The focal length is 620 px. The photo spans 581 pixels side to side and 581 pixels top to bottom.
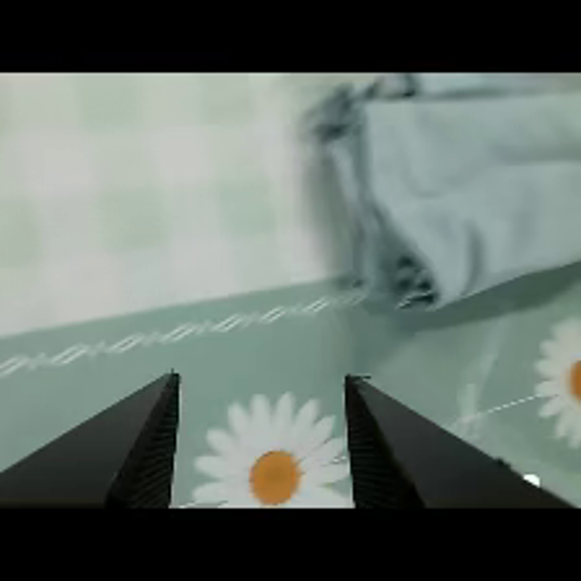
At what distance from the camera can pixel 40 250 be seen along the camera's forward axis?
361 mm

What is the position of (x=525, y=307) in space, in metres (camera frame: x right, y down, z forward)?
(0.212, 0.006, 0.520)

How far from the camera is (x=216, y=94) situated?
41.2 cm

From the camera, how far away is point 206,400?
0.40 meters

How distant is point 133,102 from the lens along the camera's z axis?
0.39m

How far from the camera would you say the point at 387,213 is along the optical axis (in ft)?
1.35

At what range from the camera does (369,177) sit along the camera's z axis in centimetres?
41.6

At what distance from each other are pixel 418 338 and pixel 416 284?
71 millimetres

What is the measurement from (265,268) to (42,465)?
344 millimetres

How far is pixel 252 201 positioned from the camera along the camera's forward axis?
41.9cm

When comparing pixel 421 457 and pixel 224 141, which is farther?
pixel 224 141

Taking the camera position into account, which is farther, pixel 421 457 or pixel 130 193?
pixel 130 193

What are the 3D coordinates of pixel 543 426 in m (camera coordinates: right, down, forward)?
(0.229, 0.106, 0.524)

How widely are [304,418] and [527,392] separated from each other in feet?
0.69

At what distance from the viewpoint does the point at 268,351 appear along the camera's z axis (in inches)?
16.52

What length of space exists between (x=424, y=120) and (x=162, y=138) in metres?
0.18

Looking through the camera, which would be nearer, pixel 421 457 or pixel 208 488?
pixel 421 457

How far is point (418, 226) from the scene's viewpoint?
0.41m

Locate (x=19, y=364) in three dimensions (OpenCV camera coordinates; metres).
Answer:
(-0.143, 0.036, 0.354)

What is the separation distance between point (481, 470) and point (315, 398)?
13.99 inches

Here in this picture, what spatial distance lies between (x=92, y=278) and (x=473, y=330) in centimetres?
29.8
